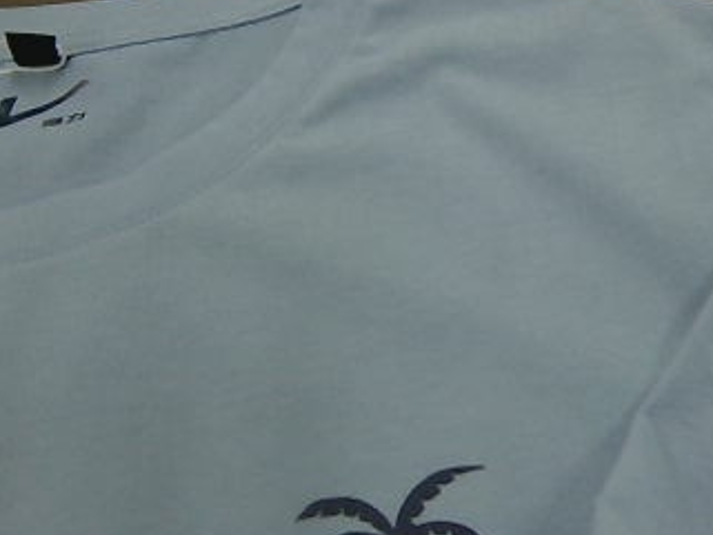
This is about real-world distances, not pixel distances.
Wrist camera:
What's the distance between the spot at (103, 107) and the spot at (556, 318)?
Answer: 14.7 cm
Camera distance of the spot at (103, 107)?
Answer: 30.4 cm
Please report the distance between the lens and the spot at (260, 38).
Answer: 31.1 cm
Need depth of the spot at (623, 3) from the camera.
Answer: 29.6 cm
